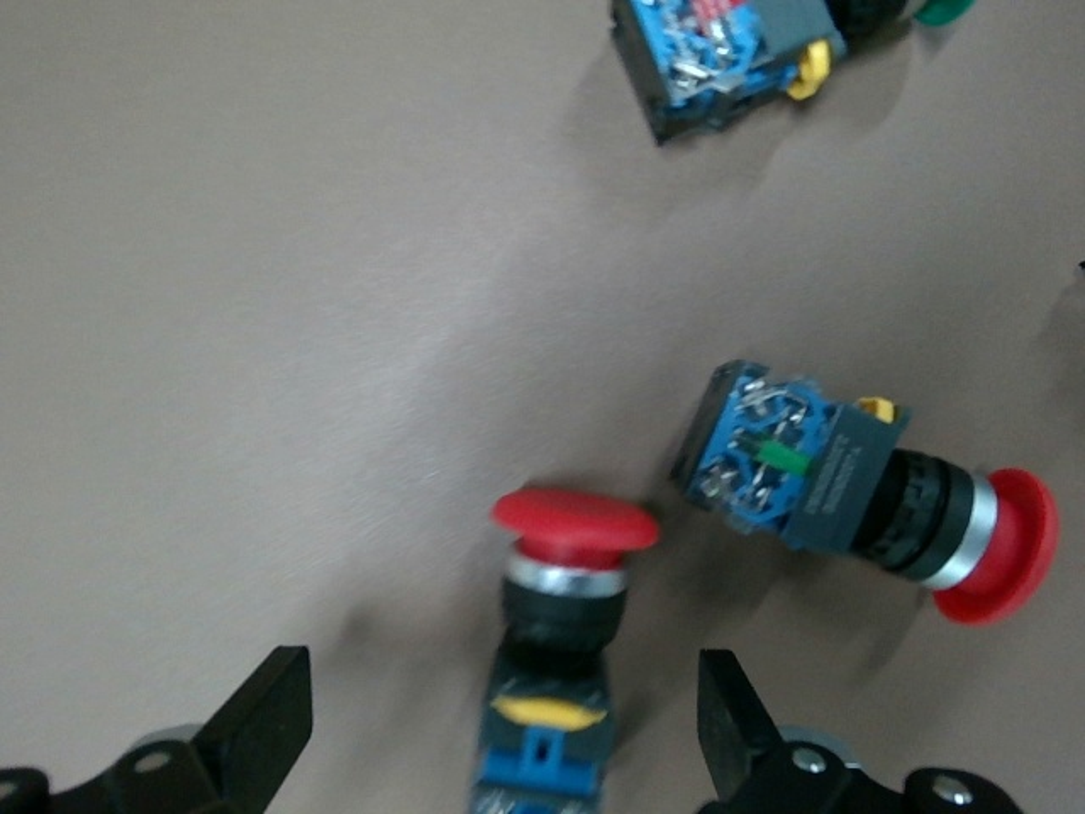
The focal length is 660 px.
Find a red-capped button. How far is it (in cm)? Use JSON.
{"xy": [578, 529], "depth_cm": 14.7}
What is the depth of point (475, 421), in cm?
17.1
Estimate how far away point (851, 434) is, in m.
0.139
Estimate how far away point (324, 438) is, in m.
0.172
